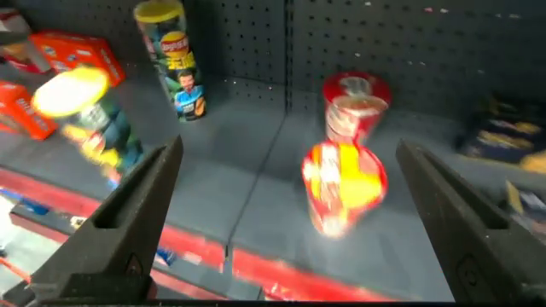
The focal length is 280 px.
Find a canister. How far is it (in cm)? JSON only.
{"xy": [159, 17], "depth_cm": 38.8}
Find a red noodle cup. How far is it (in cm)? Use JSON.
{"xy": [334, 217], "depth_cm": 32.9}
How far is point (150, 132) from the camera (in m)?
0.523
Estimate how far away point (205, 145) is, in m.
0.497
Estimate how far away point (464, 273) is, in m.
0.080
